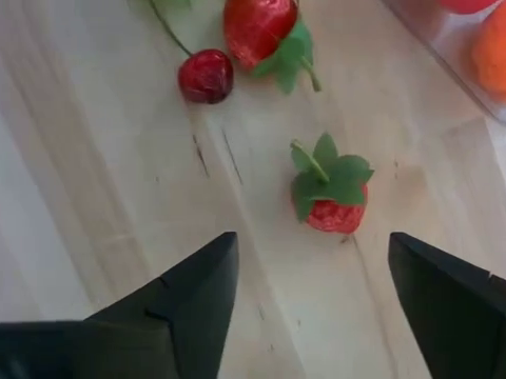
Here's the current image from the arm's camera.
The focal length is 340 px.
Input: To check whether a tray fits between them, you run a ruler from the cherry at x=206, y=77 toward the small strawberry at x=331, y=200. Which way in the picture does it point, left or right?
A. left
B. right
Output: B
Input: Is the pixel column number of the small strawberry at x=331, y=200 lower than that of the image's centre column?
A. no
B. yes
Output: A
Input: If you spun the picture half a turn, which of the small strawberry at x=331, y=200 or the cherry at x=206, y=77 would sit lower in the frame?
A. the cherry
B. the small strawberry
Output: A
